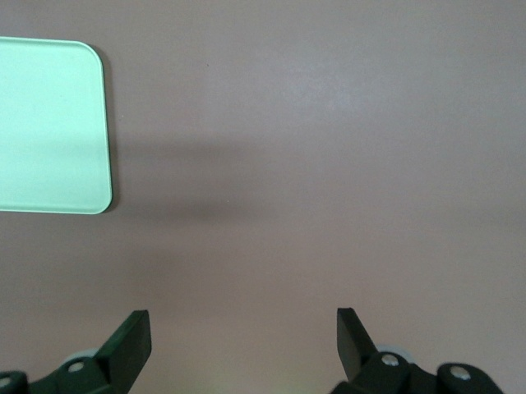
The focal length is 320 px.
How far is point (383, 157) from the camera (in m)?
0.518
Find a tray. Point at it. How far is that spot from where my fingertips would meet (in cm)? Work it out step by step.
Where the fingertips would meet: pixel (244, 313), depth ≈ 16.4 cm
Tray: pixel (53, 130), depth ≈ 49.9 cm
Ahead = object depth - fingertip depth = 49.9 - 16.4 = 33.5 cm
Right of the fingertips ≈ -32.3 cm
Down from the fingertips ≈ -16.7 cm
Straight-line distance = √(ahead² + right² + down²) = √(33.5² + (-32.3)² + (-16.7)²) = 49.4 cm
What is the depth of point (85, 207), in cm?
53.0
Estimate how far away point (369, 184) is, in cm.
53.0
